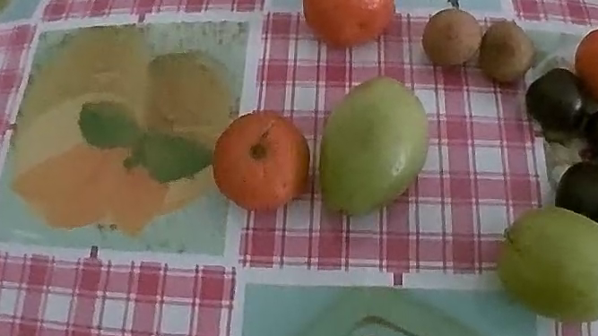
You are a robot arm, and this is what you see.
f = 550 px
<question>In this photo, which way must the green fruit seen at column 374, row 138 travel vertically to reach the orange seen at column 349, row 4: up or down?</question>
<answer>up</answer>
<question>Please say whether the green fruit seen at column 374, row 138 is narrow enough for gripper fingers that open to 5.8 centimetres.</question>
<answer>Yes.</answer>
